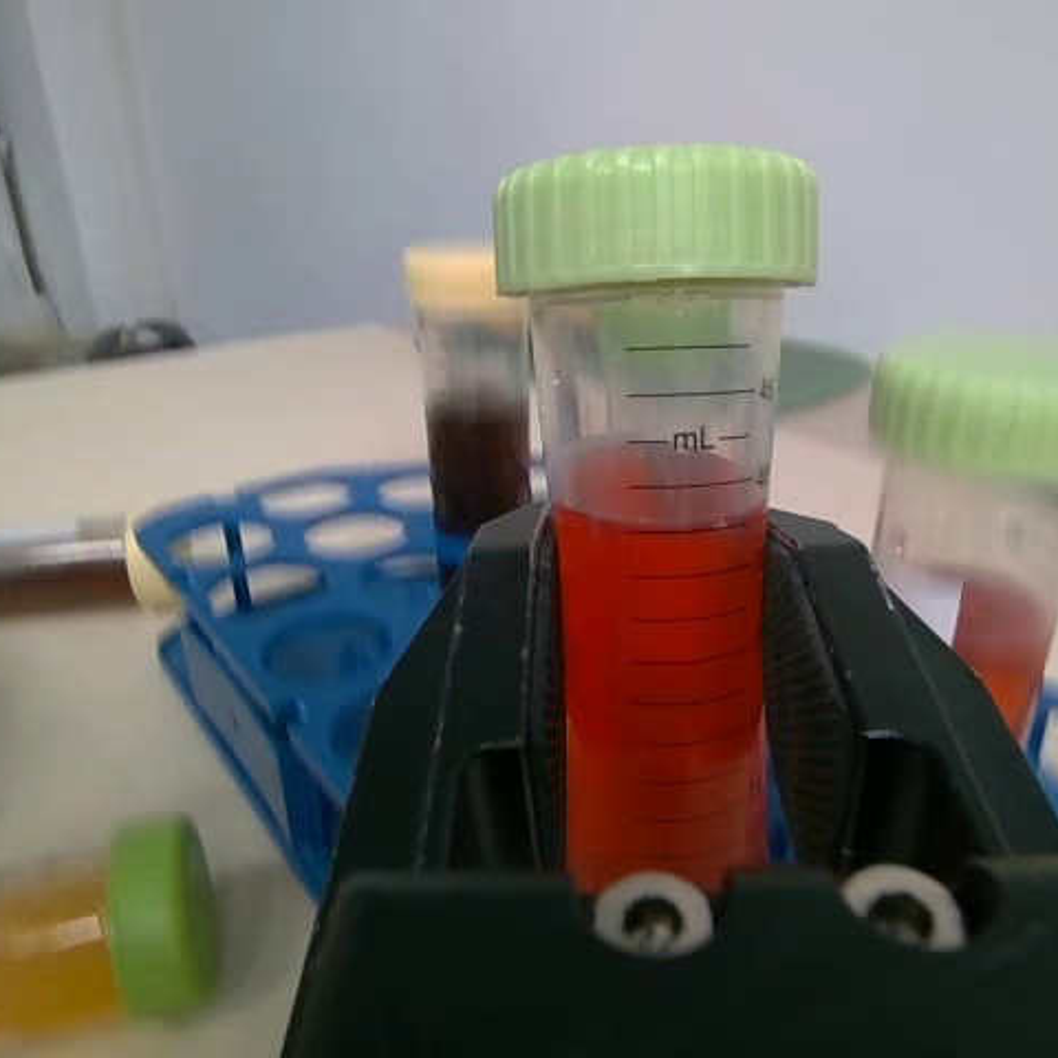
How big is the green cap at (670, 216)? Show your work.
True size: about 3.1 cm
Endpoints: (497, 223), (816, 211)
Apparent size = sqrt((816 - 497)^2 + (223 - 211)^2) = 319 px
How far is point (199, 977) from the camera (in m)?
0.15
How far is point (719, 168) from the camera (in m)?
0.07
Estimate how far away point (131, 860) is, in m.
0.15
